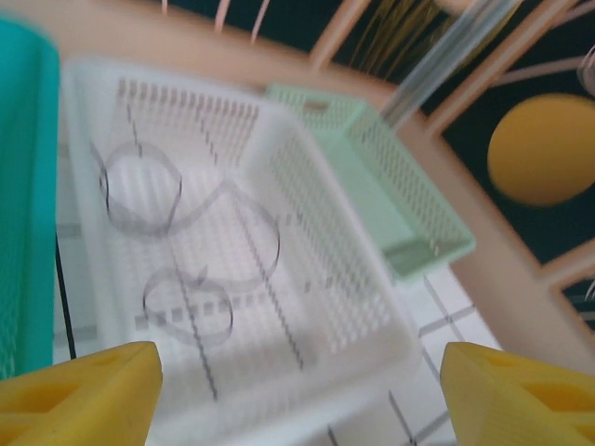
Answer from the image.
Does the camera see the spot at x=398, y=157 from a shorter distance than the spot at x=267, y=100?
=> nope
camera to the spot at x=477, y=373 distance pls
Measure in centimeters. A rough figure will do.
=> 8
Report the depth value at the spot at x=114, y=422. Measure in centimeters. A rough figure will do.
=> 7
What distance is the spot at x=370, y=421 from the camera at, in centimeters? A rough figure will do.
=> 39
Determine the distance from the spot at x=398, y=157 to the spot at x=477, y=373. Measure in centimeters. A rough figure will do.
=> 62
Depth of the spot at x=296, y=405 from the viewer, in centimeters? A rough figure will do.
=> 25
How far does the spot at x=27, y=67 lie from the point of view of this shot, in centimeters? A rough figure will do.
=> 31
